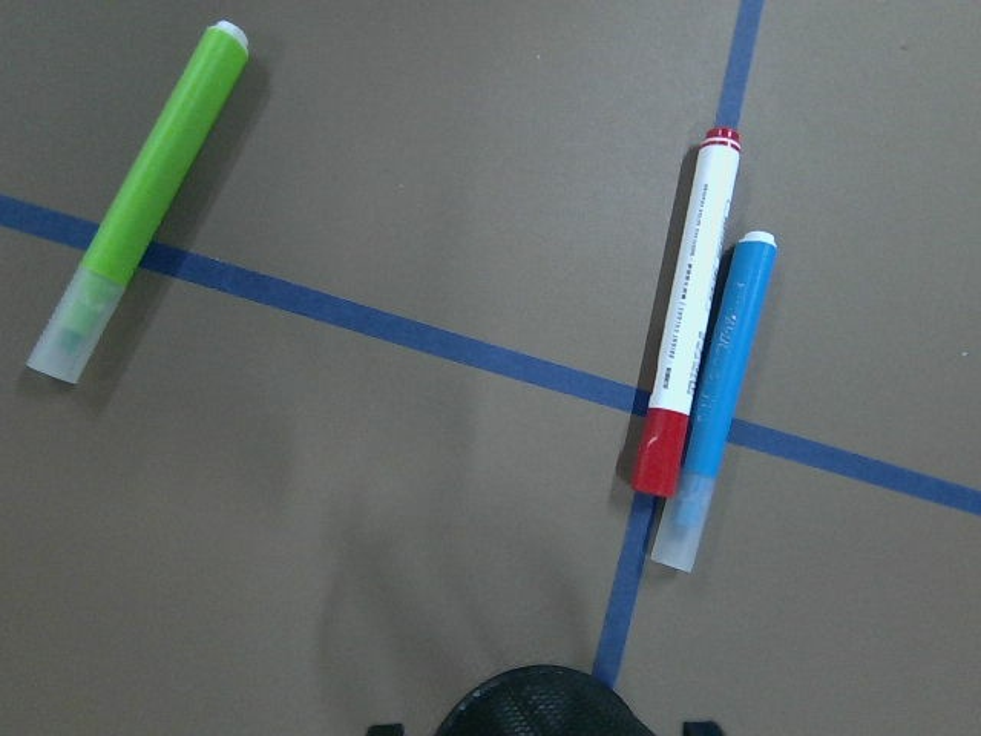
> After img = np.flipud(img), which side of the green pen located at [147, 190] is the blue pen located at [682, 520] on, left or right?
right
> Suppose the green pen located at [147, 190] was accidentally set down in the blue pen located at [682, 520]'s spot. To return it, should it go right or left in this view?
left
